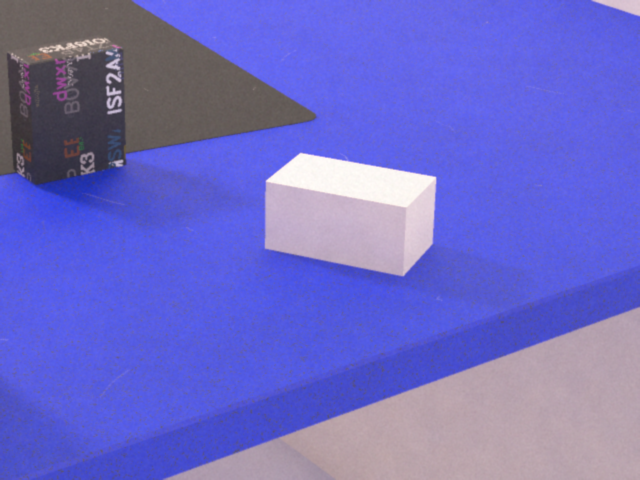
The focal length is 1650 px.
- Can you tell how far the box near (67, 109) is from the camera?
- Approximately 1.061 m.
- Guess how far the block near (350, 213) is from the lens.
- I'd say 0.956 m.
- the depth at the spot at pixel (105, 106)?
- 1.077 m from the camera.
- I'd like to know which is nearer the camera: the spot at pixel (427, 17) or the spot at pixel (38, 137).
- That's the spot at pixel (38, 137).
